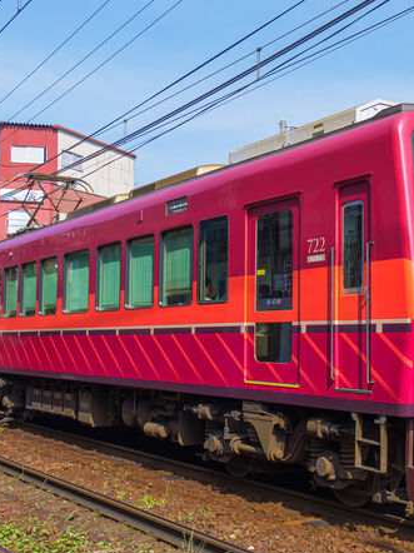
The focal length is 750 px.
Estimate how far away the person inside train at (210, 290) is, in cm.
799.2
